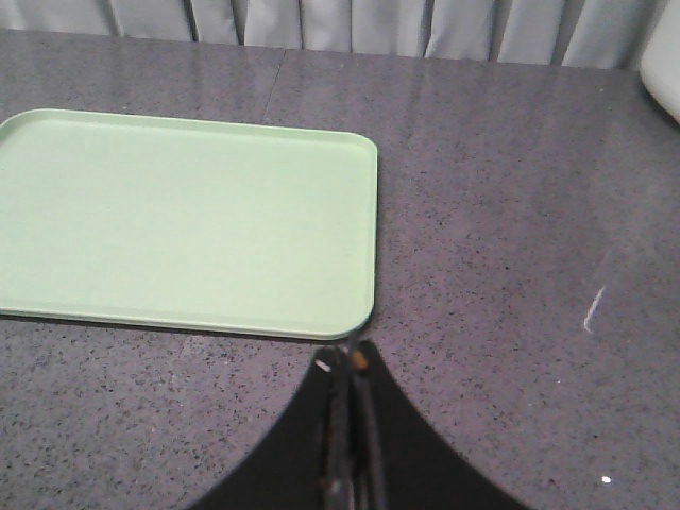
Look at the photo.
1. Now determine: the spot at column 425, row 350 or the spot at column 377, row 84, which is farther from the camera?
the spot at column 377, row 84
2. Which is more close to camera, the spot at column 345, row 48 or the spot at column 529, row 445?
the spot at column 529, row 445
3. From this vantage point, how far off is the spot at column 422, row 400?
32.8 cm
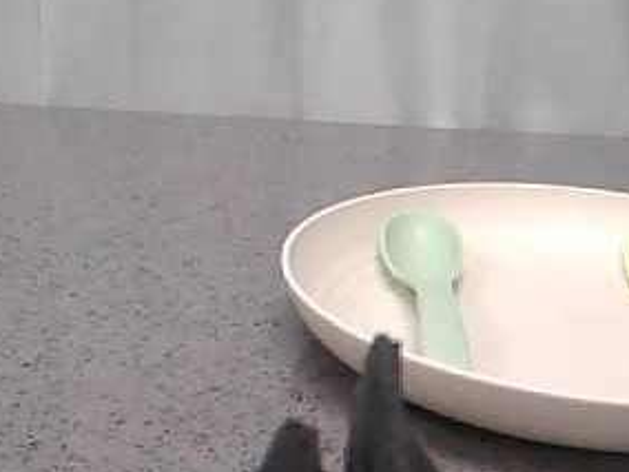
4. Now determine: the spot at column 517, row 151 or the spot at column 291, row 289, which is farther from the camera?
the spot at column 517, row 151
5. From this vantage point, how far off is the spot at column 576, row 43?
75.3 cm
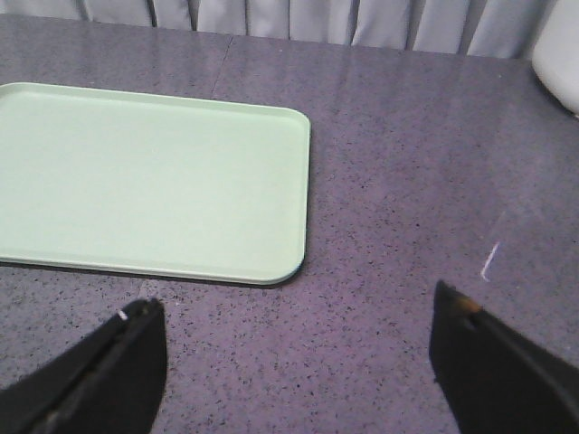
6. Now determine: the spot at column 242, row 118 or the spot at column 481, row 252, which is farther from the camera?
the spot at column 242, row 118
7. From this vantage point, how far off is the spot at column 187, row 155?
47.0 cm
